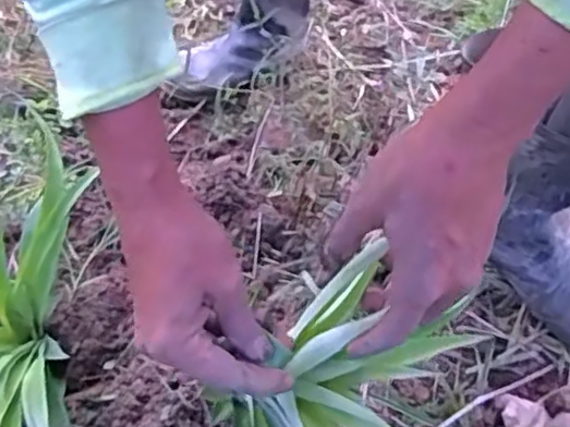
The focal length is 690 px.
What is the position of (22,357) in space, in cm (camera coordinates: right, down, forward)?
(-26.1, 14.2, 68.5)

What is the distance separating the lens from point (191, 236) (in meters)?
0.402

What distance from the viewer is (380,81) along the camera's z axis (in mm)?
1045

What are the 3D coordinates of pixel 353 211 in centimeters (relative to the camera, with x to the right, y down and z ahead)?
(3.9, -0.2, 40.6)

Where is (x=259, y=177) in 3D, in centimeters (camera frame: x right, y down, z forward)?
(-3.5, -5.0, 91.8)

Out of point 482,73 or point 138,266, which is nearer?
point 482,73

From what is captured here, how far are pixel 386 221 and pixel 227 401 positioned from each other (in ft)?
0.894

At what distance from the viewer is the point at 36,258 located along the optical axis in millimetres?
669

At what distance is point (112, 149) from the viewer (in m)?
0.397

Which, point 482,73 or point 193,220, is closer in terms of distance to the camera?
point 482,73

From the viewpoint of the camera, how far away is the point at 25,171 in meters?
0.935

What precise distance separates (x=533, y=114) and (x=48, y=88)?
2.685 feet

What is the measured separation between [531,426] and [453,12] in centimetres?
69.9

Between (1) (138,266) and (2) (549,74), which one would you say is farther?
(1) (138,266)

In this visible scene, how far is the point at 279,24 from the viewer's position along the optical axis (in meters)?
1.008

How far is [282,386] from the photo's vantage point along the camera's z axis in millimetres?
435

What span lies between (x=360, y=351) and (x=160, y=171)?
0.168 metres

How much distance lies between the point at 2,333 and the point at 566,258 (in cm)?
58.3

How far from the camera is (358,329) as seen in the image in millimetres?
440

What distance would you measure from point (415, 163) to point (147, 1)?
0.178m

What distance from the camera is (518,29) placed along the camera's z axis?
341 mm
